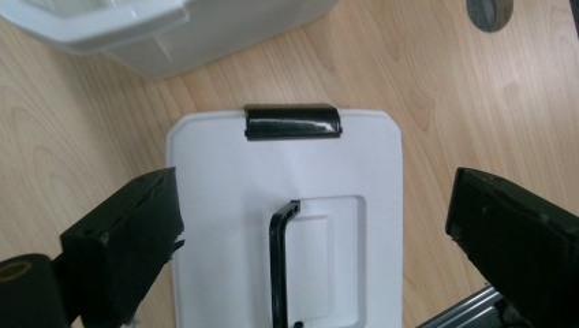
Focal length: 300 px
### What's the glossy black latch clip's width? Answer in cm. If it isn't there, say "null".
2.4

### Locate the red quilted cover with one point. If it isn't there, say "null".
null

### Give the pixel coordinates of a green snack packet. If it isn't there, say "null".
null

### Find the flat white plastic lid. Give the pixel, then the depth in cm. If it isn't there, say "null".
226,170, 21.6 centimeters

